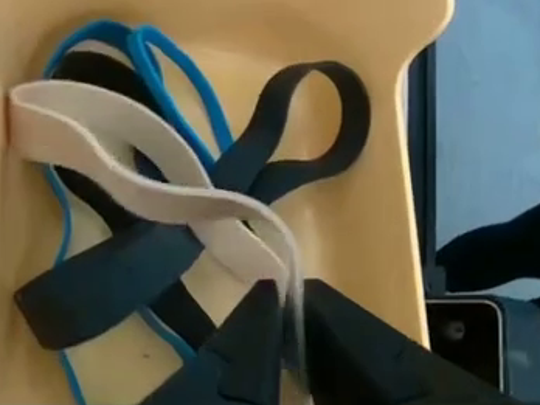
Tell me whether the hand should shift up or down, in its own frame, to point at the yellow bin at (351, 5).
up
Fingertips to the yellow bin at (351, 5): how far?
approximately 11.8 cm
